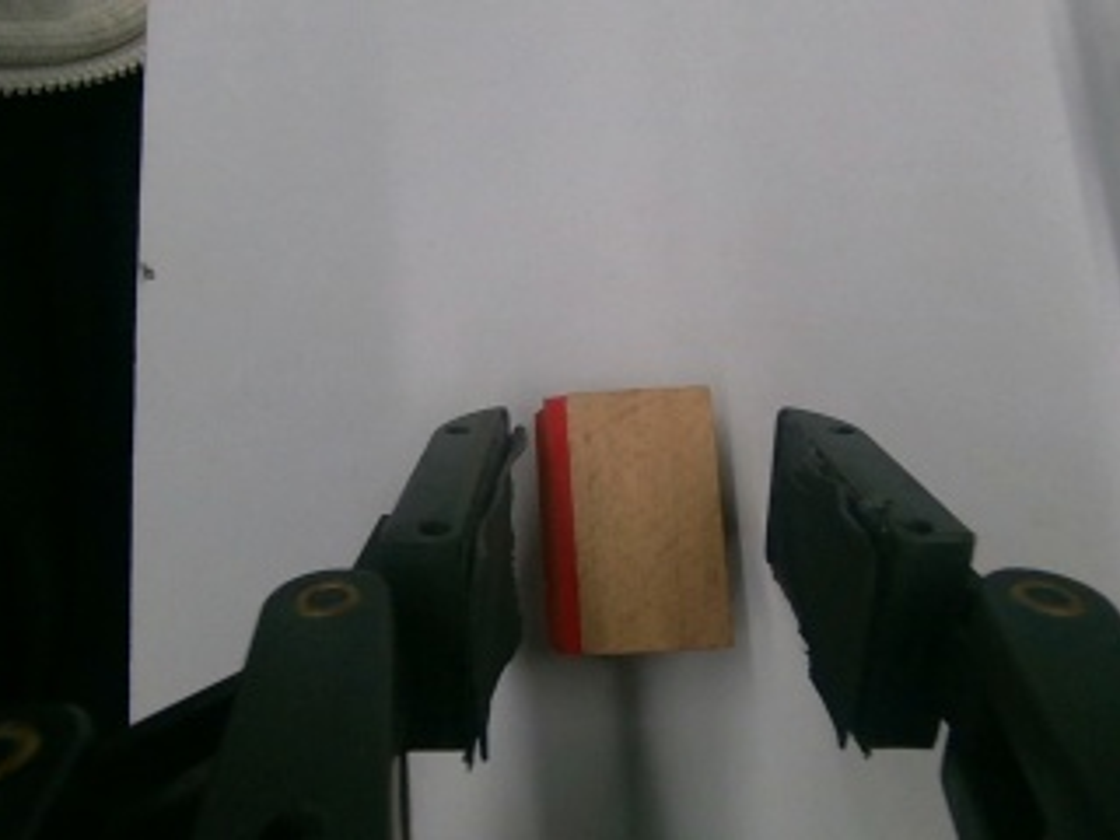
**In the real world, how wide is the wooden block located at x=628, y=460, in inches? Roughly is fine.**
About 1 inch.

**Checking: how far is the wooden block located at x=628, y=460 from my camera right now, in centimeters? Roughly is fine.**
About 10 centimeters.

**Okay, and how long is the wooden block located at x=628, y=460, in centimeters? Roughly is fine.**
About 3 centimeters.

